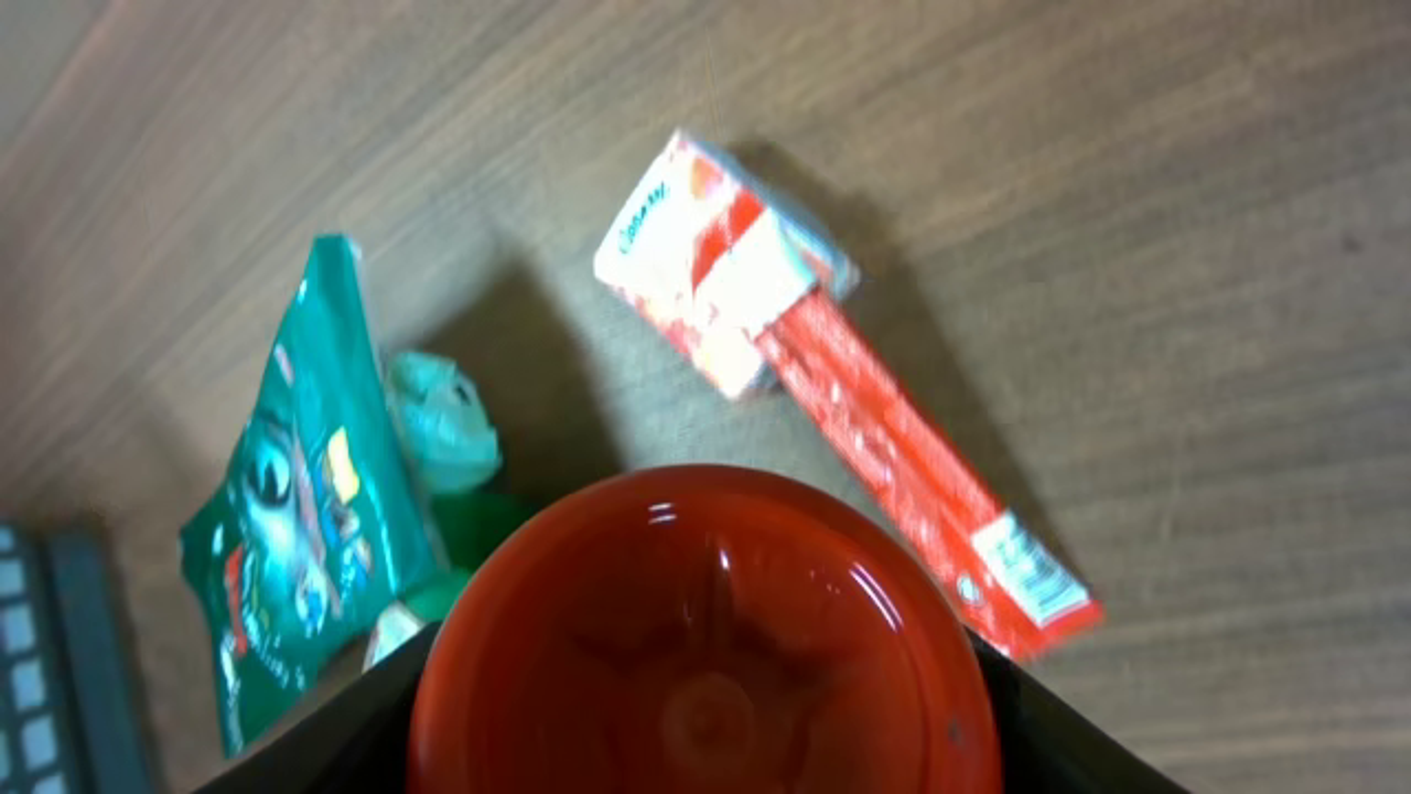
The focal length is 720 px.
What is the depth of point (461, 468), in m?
0.269
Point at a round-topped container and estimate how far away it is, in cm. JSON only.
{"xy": [702, 642], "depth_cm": 8.1}
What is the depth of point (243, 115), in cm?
40.1
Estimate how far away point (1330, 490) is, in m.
0.171
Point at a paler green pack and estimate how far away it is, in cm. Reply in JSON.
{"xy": [305, 541], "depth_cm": 28.0}
